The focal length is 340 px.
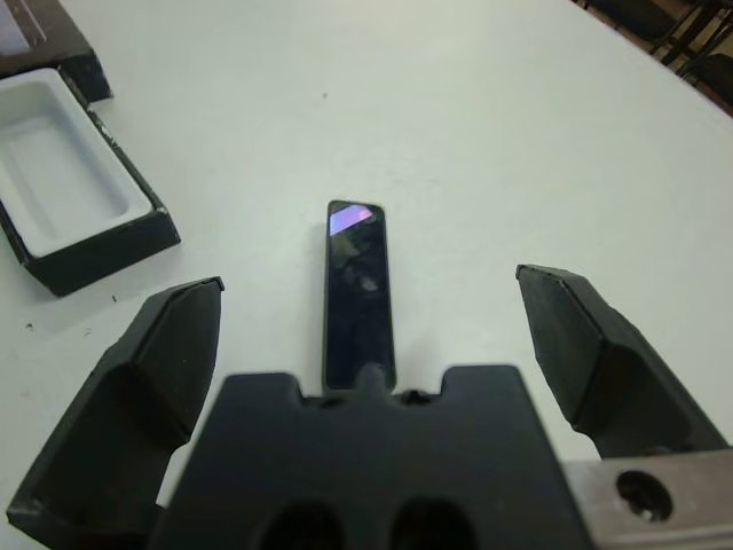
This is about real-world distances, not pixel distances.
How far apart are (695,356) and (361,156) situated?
217 mm

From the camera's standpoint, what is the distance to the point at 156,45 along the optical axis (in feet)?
0.687

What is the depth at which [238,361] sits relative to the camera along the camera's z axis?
5.24 inches

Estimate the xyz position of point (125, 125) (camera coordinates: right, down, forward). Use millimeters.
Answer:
(-132, -88, 175)

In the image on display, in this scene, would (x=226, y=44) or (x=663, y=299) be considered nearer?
(x=663, y=299)

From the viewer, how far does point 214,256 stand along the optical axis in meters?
0.152

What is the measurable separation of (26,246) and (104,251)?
0.075 ft

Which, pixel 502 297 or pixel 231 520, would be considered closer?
pixel 231 520

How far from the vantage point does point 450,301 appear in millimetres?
166

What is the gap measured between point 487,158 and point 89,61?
0.224 meters

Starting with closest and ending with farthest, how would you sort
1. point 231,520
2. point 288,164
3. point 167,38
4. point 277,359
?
point 231,520
point 277,359
point 288,164
point 167,38

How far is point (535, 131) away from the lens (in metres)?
0.250

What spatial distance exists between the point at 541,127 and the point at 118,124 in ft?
0.891

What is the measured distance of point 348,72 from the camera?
236 millimetres

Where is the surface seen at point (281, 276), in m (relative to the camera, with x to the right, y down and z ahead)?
(-0.044, -0.008, 0.153)

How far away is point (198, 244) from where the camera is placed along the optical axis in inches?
5.99

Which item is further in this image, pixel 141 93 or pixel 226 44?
pixel 226 44

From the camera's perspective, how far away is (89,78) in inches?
6.57

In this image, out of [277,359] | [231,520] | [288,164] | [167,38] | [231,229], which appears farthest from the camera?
[167,38]

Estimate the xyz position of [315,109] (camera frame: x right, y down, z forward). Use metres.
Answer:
(-0.039, -0.115, 0.211)

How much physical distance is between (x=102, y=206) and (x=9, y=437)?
0.301ft

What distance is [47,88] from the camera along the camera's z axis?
0.480 ft

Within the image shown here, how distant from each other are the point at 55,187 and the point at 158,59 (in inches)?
4.55
